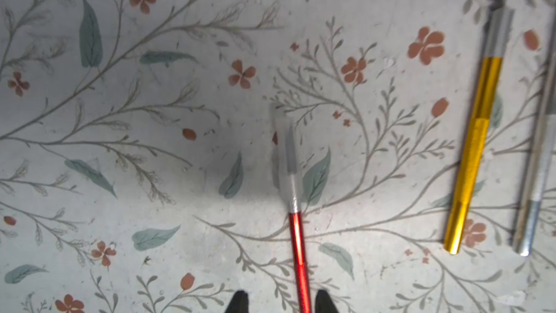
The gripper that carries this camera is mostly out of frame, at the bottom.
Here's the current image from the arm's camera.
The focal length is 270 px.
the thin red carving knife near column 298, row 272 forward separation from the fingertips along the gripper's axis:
44 millimetres
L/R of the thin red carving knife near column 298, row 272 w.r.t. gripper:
right
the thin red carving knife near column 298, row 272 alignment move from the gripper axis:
right by 12 millimetres and down by 37 millimetres
